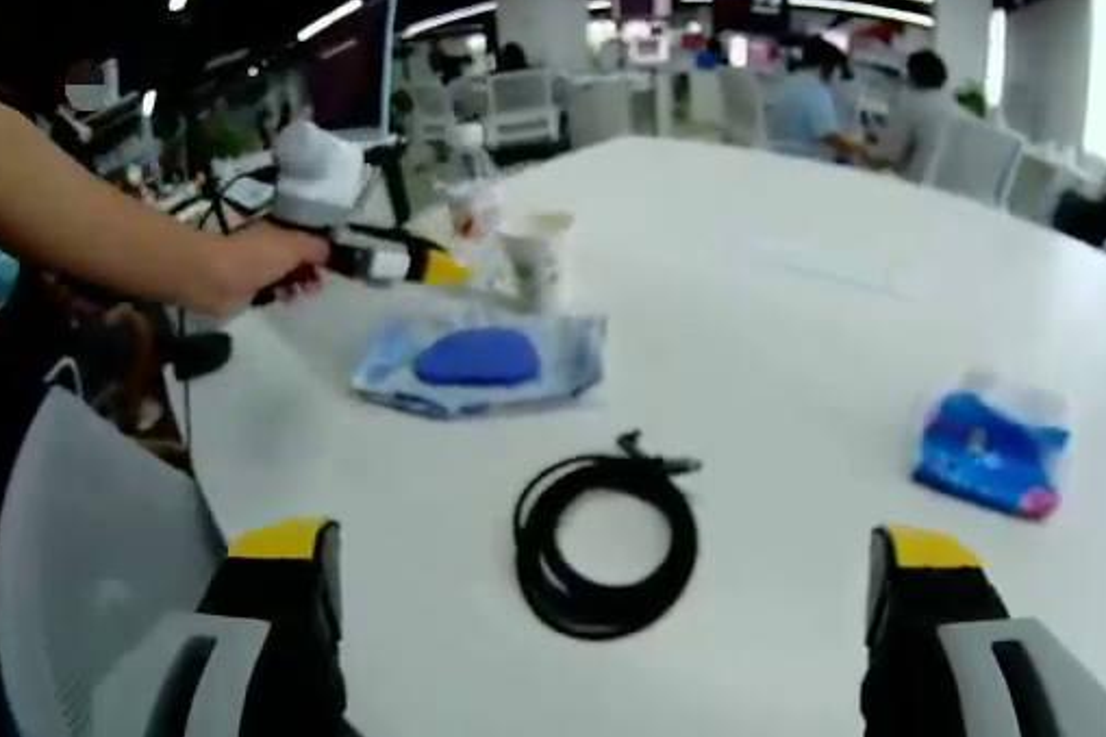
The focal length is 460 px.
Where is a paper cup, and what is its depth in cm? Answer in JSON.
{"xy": [535, 270], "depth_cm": 42.6}
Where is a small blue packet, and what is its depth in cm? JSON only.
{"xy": [970, 438], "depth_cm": 24.4}
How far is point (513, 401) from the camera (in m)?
0.34
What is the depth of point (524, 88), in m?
3.01
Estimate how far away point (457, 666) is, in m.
0.18
